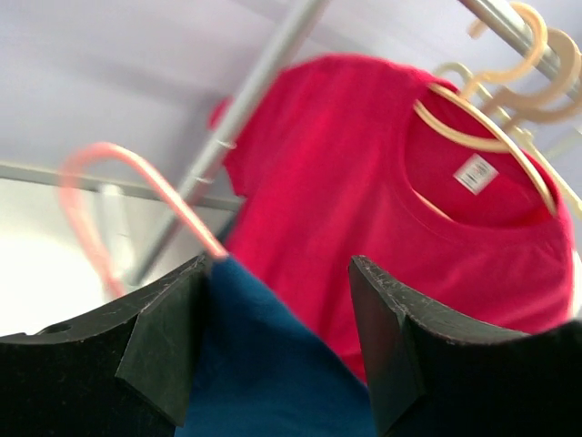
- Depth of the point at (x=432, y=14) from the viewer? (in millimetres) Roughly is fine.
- 536 mm
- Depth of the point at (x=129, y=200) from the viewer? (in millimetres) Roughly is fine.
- 588 mm
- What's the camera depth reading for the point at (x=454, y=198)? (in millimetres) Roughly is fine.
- 378 mm
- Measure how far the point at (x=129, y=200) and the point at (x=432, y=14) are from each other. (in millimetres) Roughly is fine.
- 561 mm
